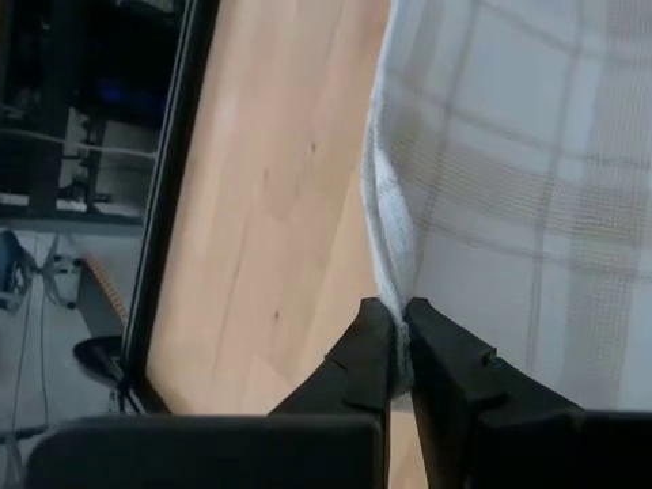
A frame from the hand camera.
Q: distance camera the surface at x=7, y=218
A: 181.6 cm
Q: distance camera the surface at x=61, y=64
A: 206.7 cm
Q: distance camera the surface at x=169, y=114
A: 39.7 cm
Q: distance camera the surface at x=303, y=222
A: 28.2 cm
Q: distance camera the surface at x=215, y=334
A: 35.3 cm
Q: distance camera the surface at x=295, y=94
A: 29.5 cm
